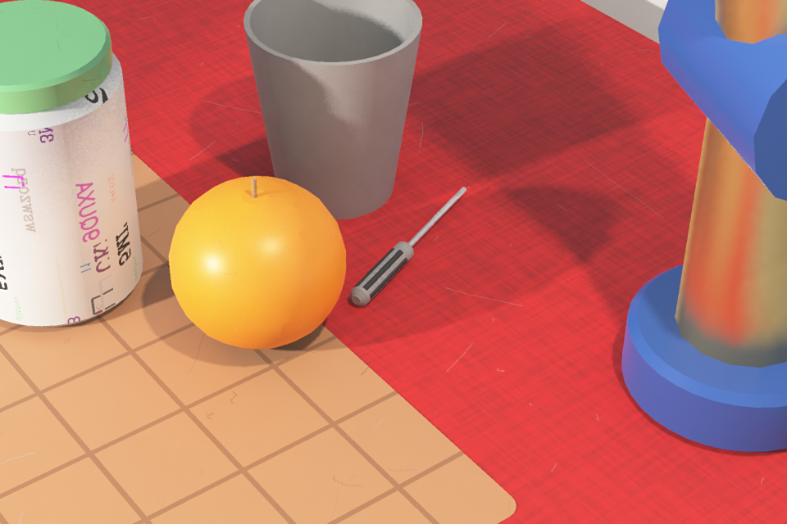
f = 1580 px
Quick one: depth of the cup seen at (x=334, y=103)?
79 cm
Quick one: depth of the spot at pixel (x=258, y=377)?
74 cm
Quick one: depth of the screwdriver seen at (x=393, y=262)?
80 cm
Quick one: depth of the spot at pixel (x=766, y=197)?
65 cm
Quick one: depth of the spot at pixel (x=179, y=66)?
96 cm
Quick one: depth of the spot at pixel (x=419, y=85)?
95 cm
